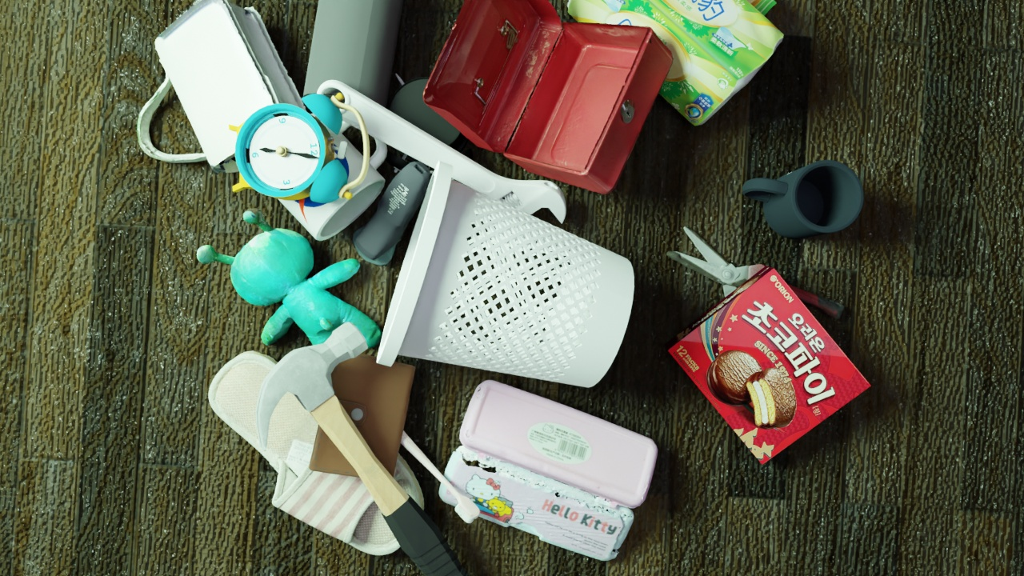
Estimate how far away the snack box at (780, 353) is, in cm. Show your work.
Opposite edges: (718, 304), (815, 427)
Real size ≈ 16.2 cm
Apparent size = √((815 − 718)² + (427 − 304)²) = 157 px
Focal length ≈ 730 px
Depth = focal length × real size / apparent size = 730 × 16.2 / 157 = 75.3 cm
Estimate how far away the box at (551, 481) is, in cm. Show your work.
Opposite edges: (458, 433), (643, 502)
Real size ≈ 20.2 cm
Apparent size = √((643 − 458)² + (502 − 433)²) = 197 px
Depth = focal length × real size / apparent size = 730 × 20.2 / 197 = 74.9 cm
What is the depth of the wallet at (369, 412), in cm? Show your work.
Opposite edges: (373, 355), (346, 475)
Real size ≈ 12.3 cm
Apparent size = √((373 − 346)² + (475 − 355)²) = 123 px
Depth = focal length × real size / apparent size = 730 × 12.3 / 123 = 73.0 cm
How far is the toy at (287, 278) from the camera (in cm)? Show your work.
Opposite edges: (200, 262), (359, 262)
Real size ≈ 16.2 cm
Apparent size = 359 − 200 = 159 px
Depth = focal length × real size / apparent size = 730 × 16.2 / 159 = 74.4 cm
